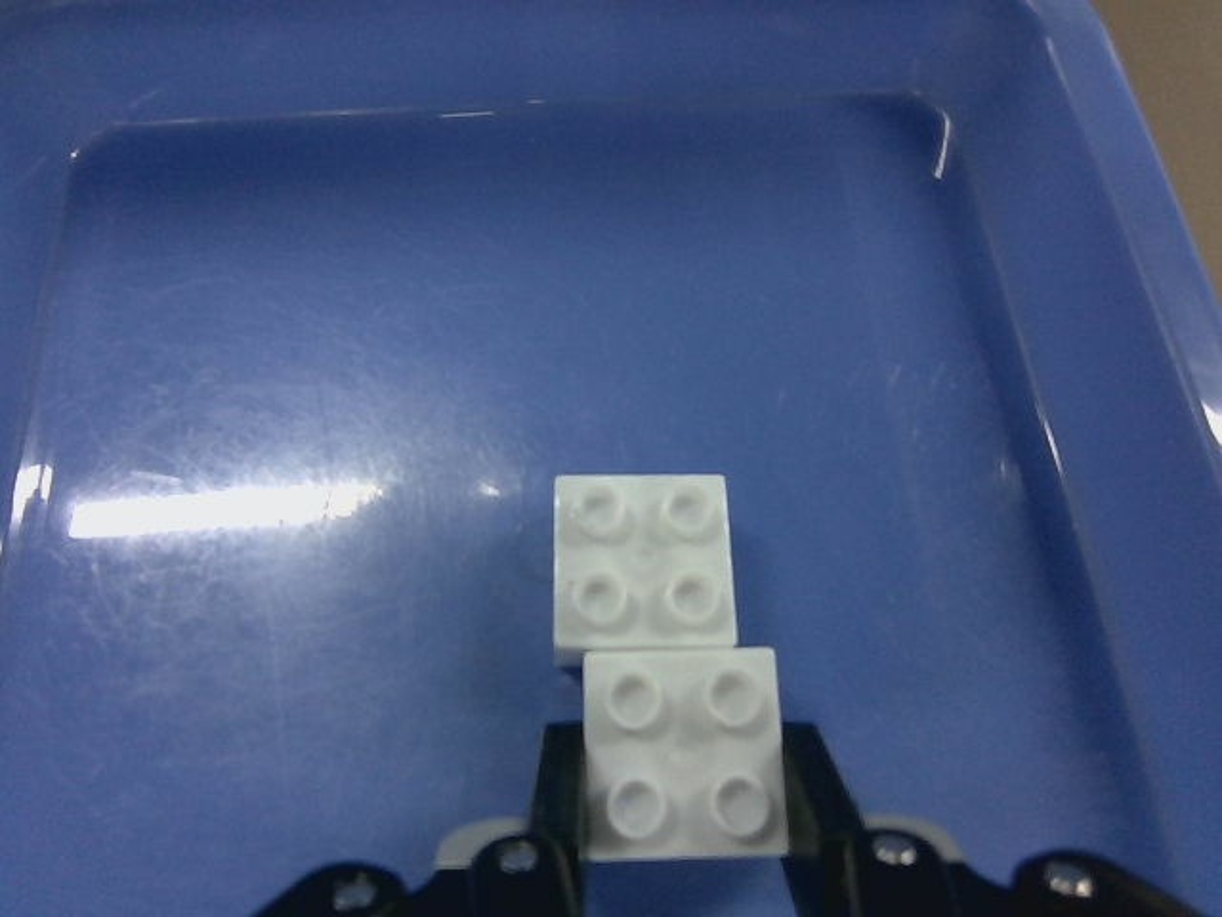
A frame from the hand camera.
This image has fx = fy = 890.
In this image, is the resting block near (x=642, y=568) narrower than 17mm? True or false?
False.
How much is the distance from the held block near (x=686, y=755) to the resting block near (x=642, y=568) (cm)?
approx 3.2cm
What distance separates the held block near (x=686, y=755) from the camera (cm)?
That's 14.5cm.
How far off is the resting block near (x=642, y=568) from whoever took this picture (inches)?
6.2in from the camera.
